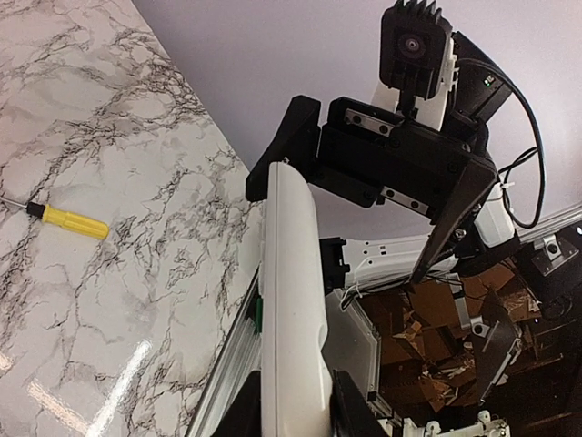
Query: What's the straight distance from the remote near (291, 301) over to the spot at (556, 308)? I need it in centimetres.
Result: Around 71.0 cm
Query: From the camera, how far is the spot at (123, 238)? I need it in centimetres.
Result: Around 33.4 cm
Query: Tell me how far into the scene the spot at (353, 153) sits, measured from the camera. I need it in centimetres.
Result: Around 20.9 cm
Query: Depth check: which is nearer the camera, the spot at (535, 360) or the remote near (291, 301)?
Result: The remote near (291, 301)
